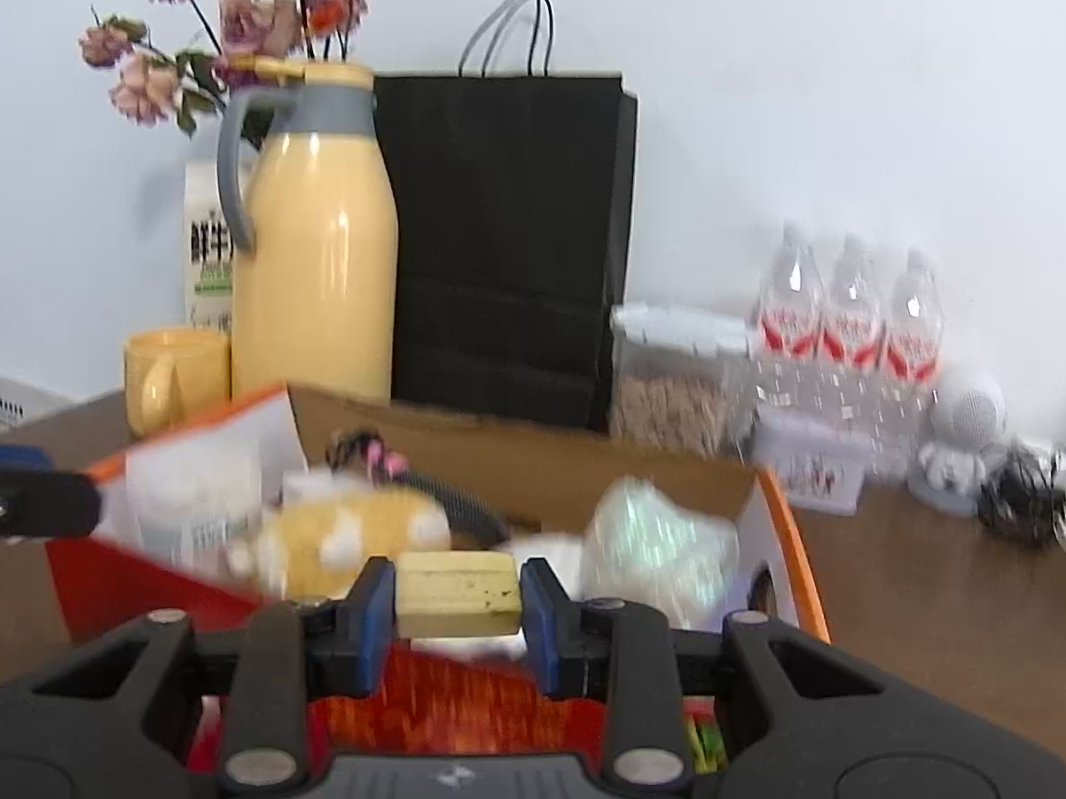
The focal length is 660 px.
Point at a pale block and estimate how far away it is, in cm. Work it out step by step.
Location: (455, 594)
Opposite edges: (457, 550), (459, 637)
Apparent size = sqrt((459 - 457)^2 + (637 - 550)^2) = 87 px
Real size: about 1.8 cm
Distance from the camera = focal length * real size / apparent size = 660 * 1.8 / 87 = 13.7 cm
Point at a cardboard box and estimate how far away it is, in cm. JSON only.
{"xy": [688, 479], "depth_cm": 38.4}
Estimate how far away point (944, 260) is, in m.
0.499
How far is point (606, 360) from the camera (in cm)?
56.3
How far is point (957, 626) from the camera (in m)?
0.318
